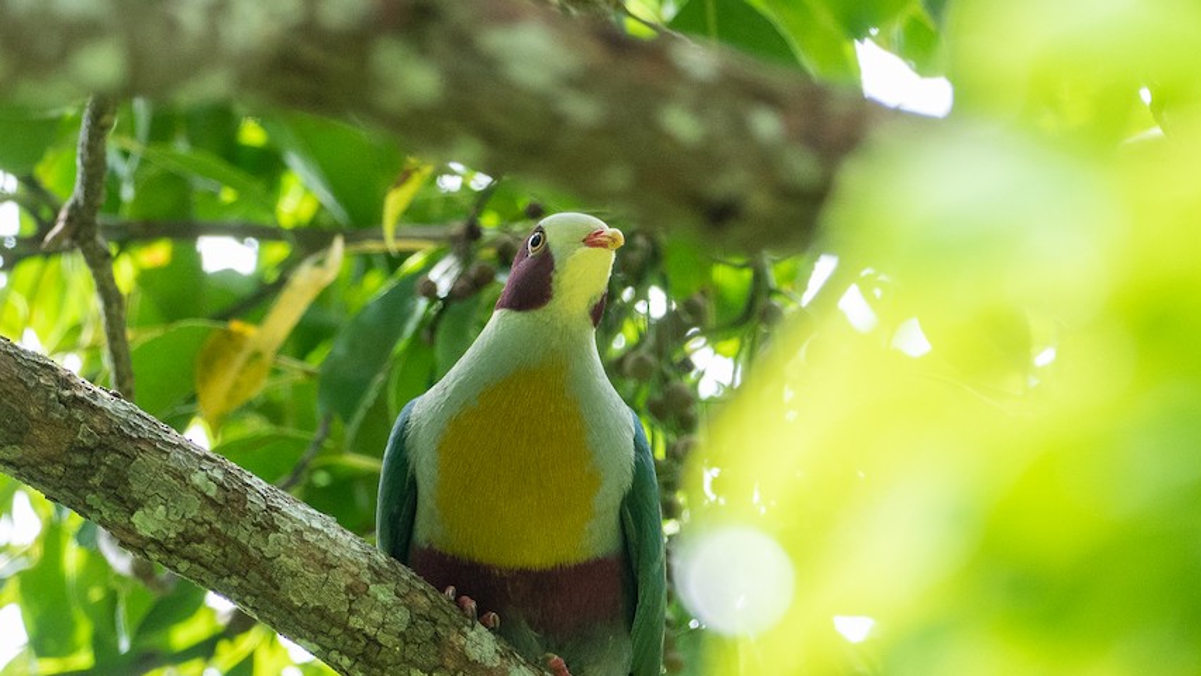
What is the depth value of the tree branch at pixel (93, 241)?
34.7in
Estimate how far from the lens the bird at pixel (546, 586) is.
36.4in
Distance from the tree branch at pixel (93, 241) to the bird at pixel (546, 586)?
8.0in
